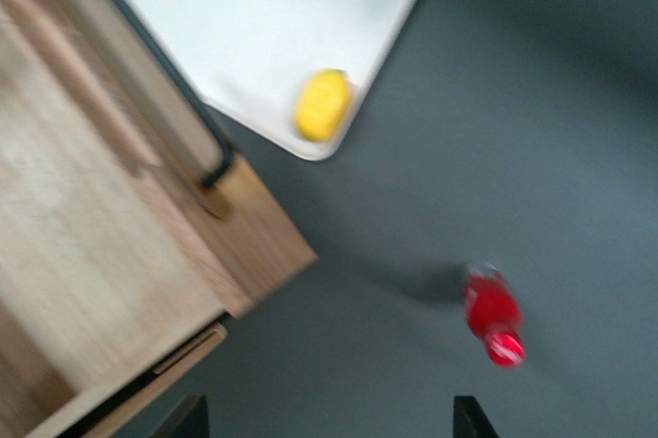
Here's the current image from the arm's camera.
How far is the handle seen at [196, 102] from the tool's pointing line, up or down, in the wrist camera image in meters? Around 0.129 m up, I think.
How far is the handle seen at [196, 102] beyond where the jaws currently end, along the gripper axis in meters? Something like 0.089 m.
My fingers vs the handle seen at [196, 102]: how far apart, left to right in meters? Close to 0.076 m to the left.
